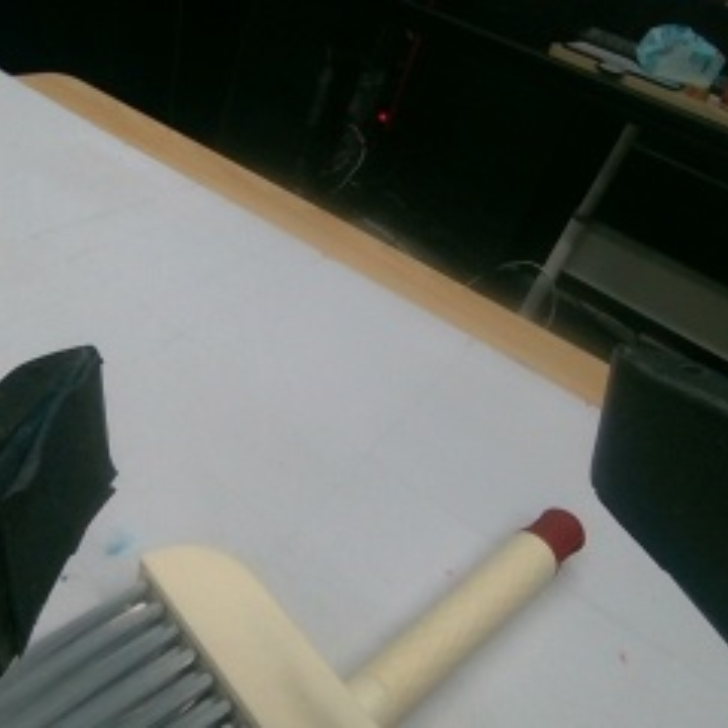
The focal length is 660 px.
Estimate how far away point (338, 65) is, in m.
1.803
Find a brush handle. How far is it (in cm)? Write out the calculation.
Pixel: (426, 650)
Opposite edges: (452, 593), (490, 636)
Span in pixels = sqrt((490 - 452)**2 + (636 - 593)**2) = 57 px
Physical span ~ 2.1 cm
Distance = focal length * physical span / span in pixels = 660 * 2.1 / 57 = 24.3 cm
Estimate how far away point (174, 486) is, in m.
0.278
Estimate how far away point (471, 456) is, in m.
0.341
